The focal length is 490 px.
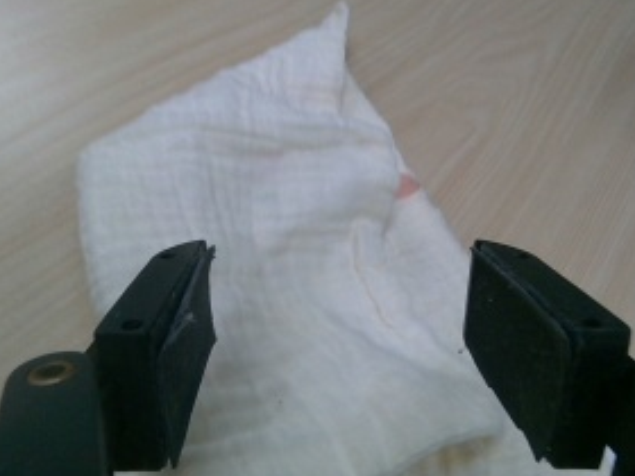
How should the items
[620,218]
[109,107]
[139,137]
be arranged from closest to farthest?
[139,137] → [109,107] → [620,218]

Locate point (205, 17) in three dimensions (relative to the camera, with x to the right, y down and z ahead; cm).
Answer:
(-6.4, -12.5, 27.7)

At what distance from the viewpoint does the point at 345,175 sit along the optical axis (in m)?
0.22

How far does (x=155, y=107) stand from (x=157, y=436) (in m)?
0.17

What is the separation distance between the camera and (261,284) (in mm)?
184

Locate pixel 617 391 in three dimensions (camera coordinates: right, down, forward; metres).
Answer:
(0.043, 0.022, 0.073)

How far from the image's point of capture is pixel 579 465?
7.6 cm

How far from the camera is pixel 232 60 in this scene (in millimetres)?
261

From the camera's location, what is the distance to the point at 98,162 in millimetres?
193

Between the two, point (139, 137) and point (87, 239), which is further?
point (139, 137)

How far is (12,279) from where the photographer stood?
6.50 inches

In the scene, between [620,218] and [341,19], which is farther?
[341,19]

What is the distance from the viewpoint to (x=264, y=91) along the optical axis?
0.23m

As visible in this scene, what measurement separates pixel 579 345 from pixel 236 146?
0.16 m

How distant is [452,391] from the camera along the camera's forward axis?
0.17 metres

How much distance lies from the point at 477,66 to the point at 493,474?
24.3cm

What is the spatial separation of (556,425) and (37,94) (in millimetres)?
234

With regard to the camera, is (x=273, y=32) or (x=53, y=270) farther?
(x=273, y=32)

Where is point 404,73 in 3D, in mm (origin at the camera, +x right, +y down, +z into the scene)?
(50, -96, 291)

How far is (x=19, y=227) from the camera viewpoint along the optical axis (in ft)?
0.58

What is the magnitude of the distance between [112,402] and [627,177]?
0.30 metres

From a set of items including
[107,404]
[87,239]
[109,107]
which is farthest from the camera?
[109,107]

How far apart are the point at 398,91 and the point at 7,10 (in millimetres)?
208
